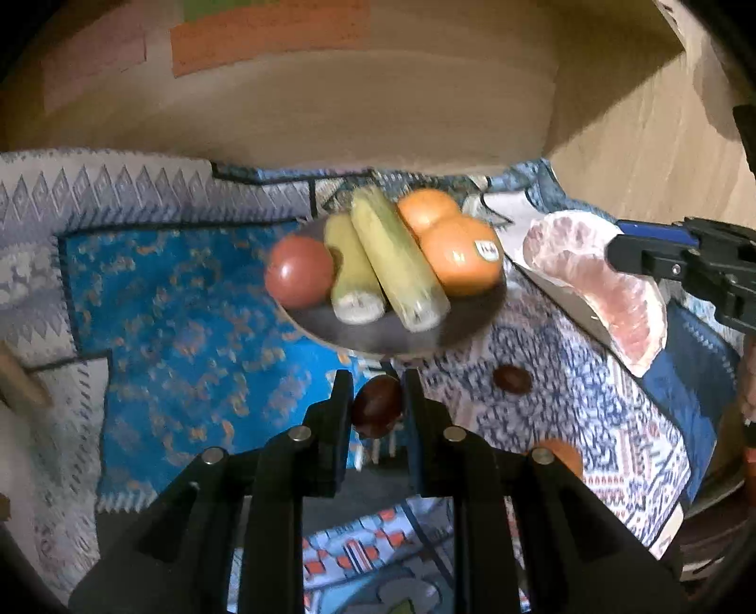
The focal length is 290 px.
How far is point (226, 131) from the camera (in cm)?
23.3
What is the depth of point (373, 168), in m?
0.329
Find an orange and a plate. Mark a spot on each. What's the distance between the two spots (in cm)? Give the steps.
Orange: pixel (463, 250), depth ~ 19.1 cm
Plate: pixel (384, 337), depth ~ 19.4 cm
Difference across the image ~ 8.1 cm
Depth difference = 19.4 - 19.1 = 0.3 cm
Distance = sqrt(difference across the image**2 + depth difference**2) = sqrt(8.1**2 + 0.3**2) = 8.1 cm
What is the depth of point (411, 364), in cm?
19.1
